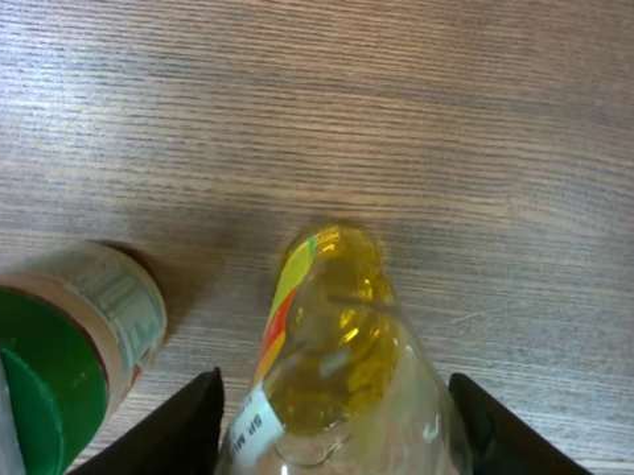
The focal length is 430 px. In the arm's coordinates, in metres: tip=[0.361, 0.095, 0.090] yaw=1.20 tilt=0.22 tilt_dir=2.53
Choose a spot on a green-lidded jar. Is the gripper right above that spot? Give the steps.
Green-lidded jar: at (75, 302)
Going straight down, the gripper lands at: (322, 266)
Gap right in the image ~ -0.082 m
Gap up in the image ~ 0.004 m
Image right, in the arm's axes = (cos(yaw), sin(yaw)) = (cos(1.20), sin(1.20)) = (0.362, 0.932)
Image up, in the arm's axes = (-sin(yaw), cos(yaw)) = (-0.932, 0.362)
Move = gap right * image right + gap up * image up = -0.082 * (0.362, 0.932) + 0.004 * (-0.932, 0.362) = (-0.033, -0.075) m
New position = tip + move = (0.361, 0.095) + (-0.033, -0.075) = (0.328, 0.020) m
Length of the move = sqrt((-0.033)**2 + (-0.075)**2) = 0.082 m
Lined up (within 0.02 m)? 0.082 >= 0.02, so no
